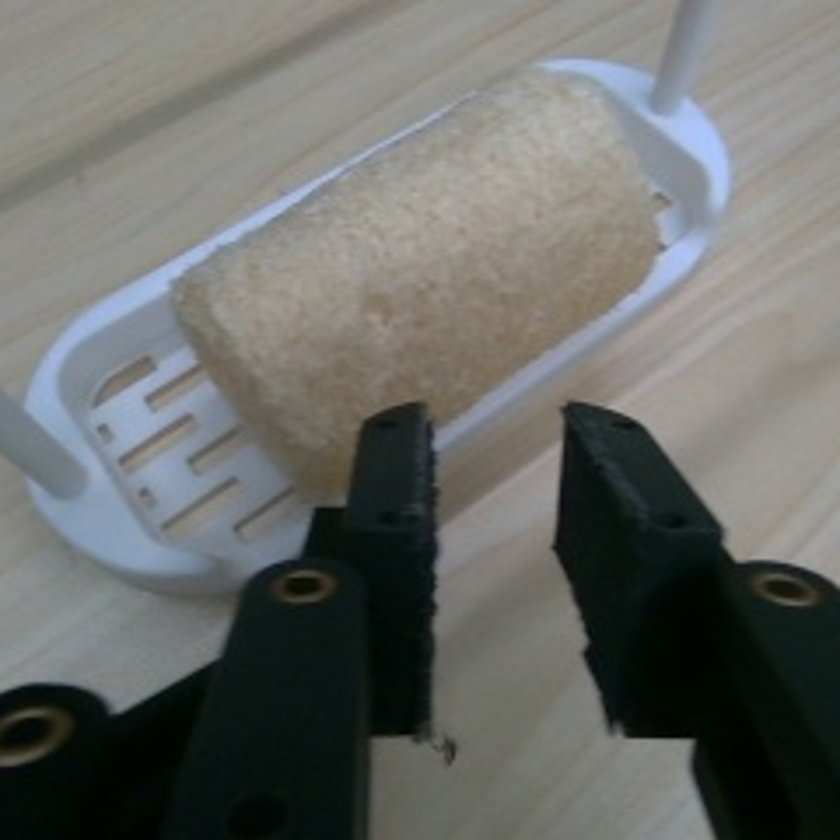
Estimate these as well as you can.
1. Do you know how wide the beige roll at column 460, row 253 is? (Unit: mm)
46 mm.
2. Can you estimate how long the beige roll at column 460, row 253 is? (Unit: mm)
84 mm.
